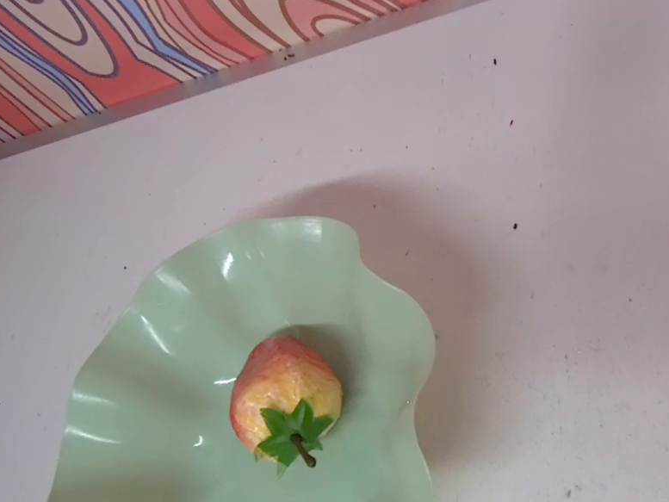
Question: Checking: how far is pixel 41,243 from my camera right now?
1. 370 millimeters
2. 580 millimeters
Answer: 2. 580 millimeters

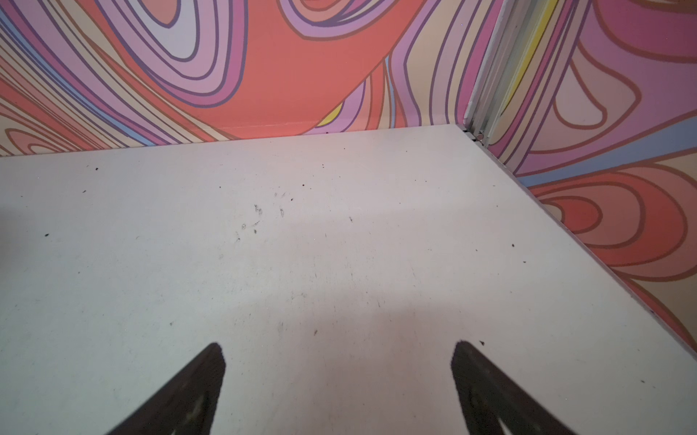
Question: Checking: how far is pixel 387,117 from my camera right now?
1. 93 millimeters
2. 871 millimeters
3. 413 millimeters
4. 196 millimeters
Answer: 3. 413 millimeters

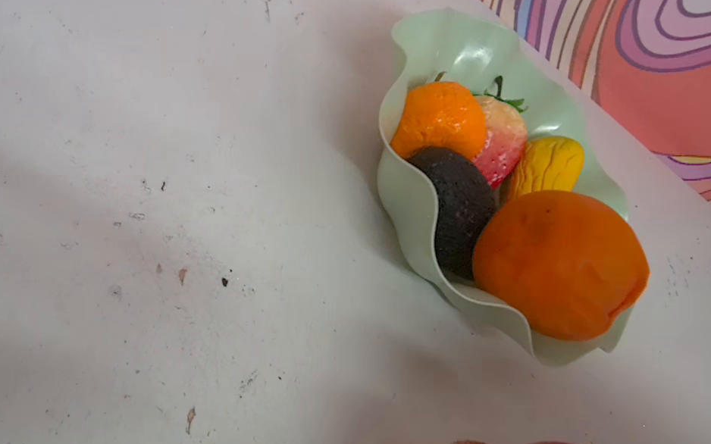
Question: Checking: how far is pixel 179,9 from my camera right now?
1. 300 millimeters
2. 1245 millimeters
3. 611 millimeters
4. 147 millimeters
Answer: 1. 300 millimeters

